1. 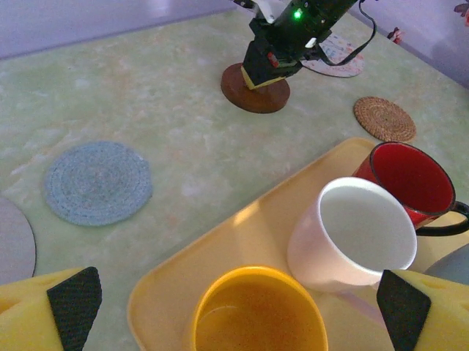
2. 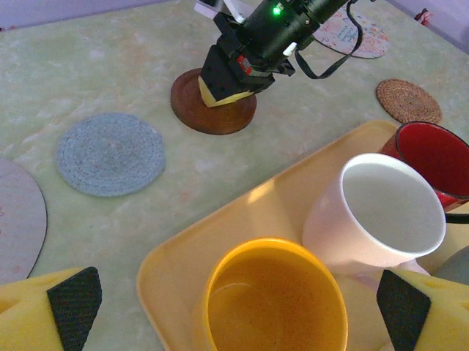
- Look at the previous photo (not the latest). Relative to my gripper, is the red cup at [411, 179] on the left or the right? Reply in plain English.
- Pretty sure it's right.
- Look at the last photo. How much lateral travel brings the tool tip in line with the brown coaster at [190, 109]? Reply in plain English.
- About 5.7 cm to the left, I think.
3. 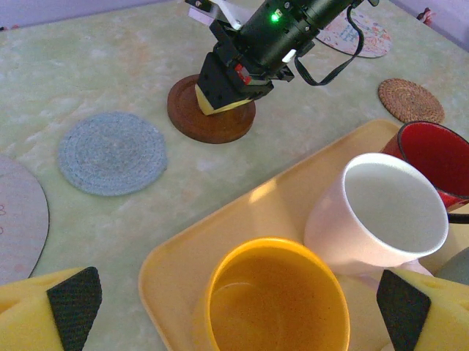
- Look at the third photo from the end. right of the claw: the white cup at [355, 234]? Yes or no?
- Yes
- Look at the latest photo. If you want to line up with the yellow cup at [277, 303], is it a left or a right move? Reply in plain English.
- Easy: right.
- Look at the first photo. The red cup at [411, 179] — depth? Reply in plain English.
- Close to 32.4 cm.
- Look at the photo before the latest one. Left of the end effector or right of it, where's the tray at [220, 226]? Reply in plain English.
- Left, I think.
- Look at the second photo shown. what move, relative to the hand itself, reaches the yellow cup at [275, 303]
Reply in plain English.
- Travel 3.1 cm to the right, 13.5 cm down and 8.6 cm forward.
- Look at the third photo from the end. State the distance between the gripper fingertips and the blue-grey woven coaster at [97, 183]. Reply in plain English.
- About 25.3 cm.
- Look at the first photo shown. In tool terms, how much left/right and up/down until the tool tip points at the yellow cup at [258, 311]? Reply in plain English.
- 1.7 cm to the right and 14.4 cm down should do it.
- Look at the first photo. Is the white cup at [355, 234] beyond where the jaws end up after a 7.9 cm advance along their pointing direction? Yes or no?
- Yes
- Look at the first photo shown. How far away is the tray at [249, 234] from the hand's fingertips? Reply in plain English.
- About 21.2 cm from the tray at [249, 234].
